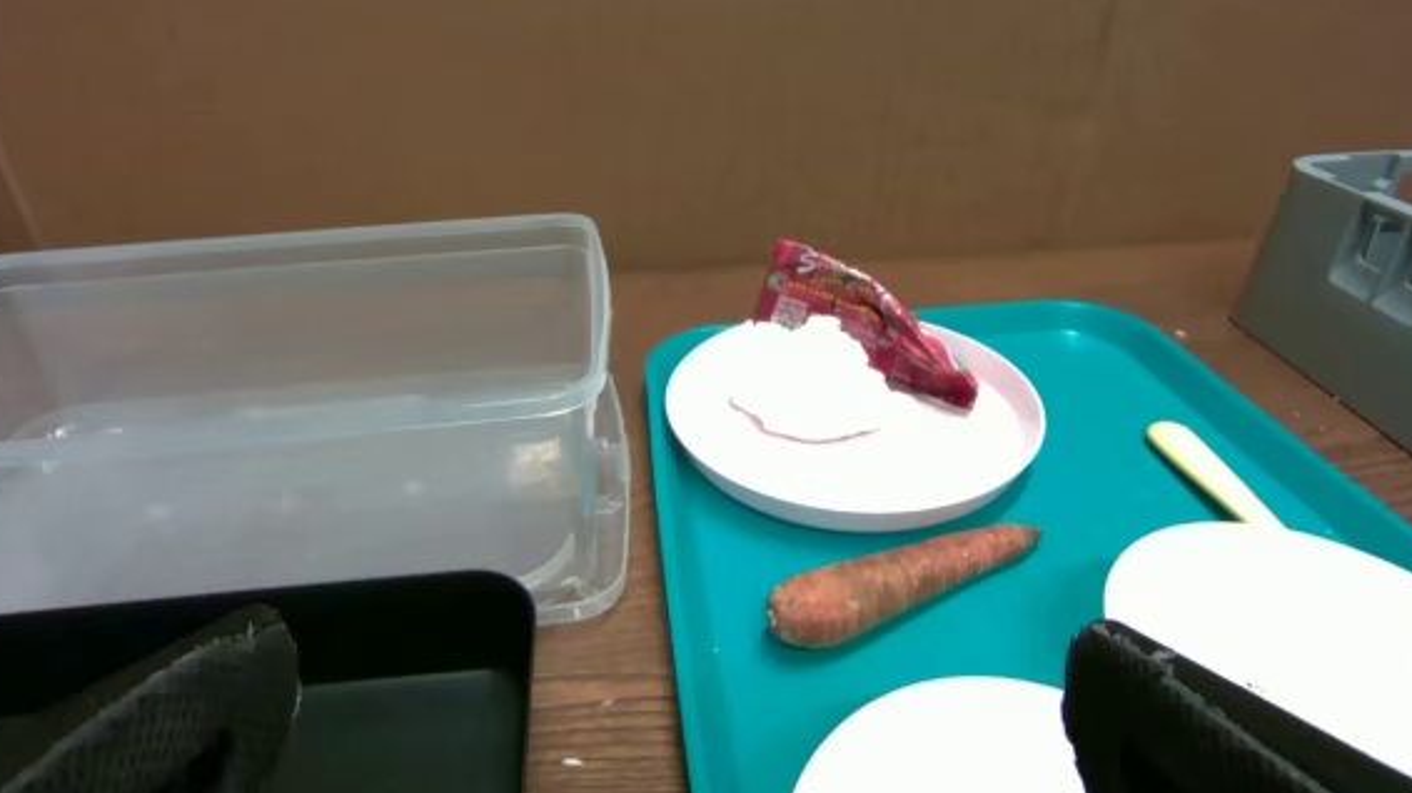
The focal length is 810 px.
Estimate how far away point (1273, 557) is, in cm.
27.5
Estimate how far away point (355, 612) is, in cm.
27.8
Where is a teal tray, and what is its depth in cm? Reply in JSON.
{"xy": [767, 692], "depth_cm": 28.3}
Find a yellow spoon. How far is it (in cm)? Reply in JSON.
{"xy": [1171, 437], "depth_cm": 38.4}
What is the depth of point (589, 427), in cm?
27.8
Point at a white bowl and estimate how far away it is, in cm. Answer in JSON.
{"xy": [1310, 622], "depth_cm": 27.0}
